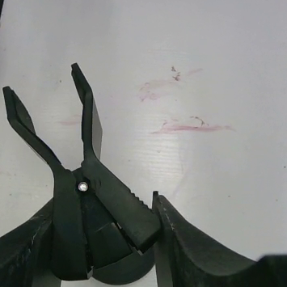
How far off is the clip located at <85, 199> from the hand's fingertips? Around 2.4 cm.
